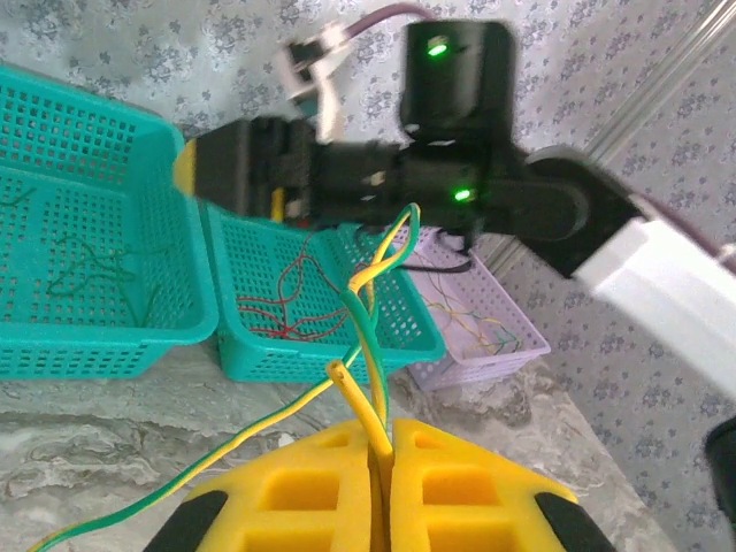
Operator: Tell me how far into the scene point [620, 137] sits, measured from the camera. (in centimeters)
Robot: About 87.5 cm.
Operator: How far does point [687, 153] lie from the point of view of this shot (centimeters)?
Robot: Roughly 79.3 cm.
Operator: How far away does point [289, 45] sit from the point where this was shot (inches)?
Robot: It's roughly 11.6 in from the lens.
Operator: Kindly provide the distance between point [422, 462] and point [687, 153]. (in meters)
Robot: Approximately 0.940 m.
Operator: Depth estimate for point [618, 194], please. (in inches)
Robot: 9.7 in, roughly.
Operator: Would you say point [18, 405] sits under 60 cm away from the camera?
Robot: yes
